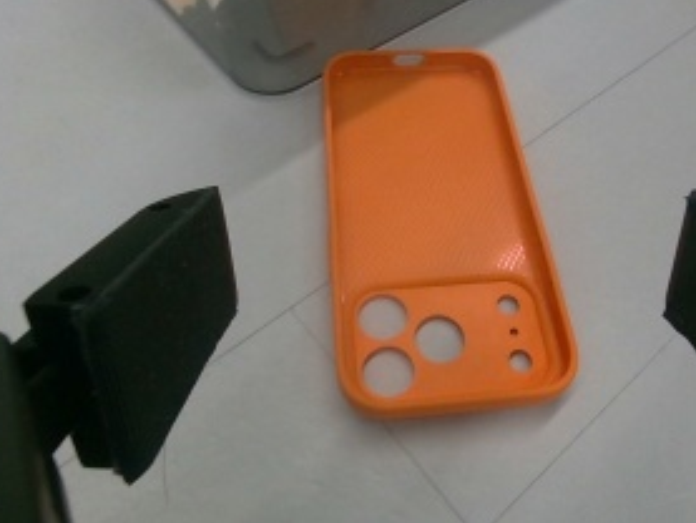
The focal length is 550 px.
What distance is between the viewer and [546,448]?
162 millimetres

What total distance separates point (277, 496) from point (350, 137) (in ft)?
0.44

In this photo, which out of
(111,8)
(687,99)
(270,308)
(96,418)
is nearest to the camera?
(96,418)

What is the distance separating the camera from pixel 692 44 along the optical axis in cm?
24.8

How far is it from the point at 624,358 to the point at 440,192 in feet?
0.29

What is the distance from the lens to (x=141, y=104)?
23.5cm

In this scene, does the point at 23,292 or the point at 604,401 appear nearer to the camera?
the point at 604,401

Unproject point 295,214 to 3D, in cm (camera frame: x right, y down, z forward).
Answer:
(-1.9, -1.7, 20.7)

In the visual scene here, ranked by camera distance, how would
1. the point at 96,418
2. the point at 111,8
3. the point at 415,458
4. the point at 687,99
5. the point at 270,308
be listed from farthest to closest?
the point at 111,8 → the point at 687,99 → the point at 270,308 → the point at 415,458 → the point at 96,418

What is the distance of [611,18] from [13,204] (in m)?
0.27

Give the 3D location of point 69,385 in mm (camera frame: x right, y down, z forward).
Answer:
(-34, 16, 72)

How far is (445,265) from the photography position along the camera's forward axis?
19.2 centimetres

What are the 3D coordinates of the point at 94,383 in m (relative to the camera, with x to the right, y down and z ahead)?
(-0.031, 0.015, 0.071)

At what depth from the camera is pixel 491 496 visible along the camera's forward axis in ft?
0.51

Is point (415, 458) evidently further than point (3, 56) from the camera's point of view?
No

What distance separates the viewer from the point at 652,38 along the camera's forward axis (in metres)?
0.25

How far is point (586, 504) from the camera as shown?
0.15 m

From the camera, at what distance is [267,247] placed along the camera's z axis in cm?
20.1

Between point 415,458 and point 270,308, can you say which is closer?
point 415,458

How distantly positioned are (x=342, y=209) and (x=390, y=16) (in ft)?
0.36

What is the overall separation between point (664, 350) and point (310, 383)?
121 millimetres

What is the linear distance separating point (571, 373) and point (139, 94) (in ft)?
0.66

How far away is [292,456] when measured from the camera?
165 mm
